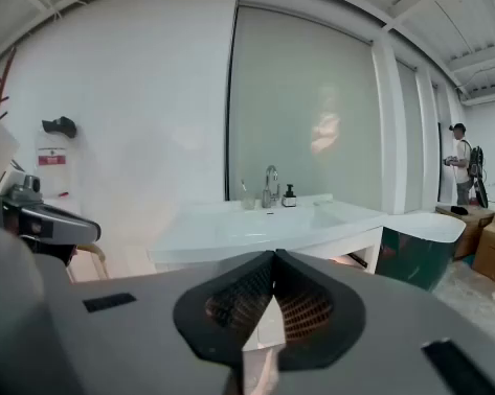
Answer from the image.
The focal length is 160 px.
Need depth of the faucet located at (266, 198) from the camera. Answer: 936 mm
Checking: how far is pixel (271, 46) from my camera right now? Answer: 969 mm
Tell me which of pixel (212, 224) and pixel (405, 194) is more distant from the lens. Answer: pixel (405, 194)
Pixel (369, 81) is how far from the camera? Answer: 1097 mm
What's the camera depth reading for pixel (278, 121)? Answer: 1088 mm
What's the z-distance of pixel (393, 89) from the camera? Answer: 957 mm
Where along the depth axis is pixel (351, 179), counting from the camera? Answer: 1233 mm
Q: distance between pixel (212, 224) and the faucet located at (266, 198)? Answer: 348 mm
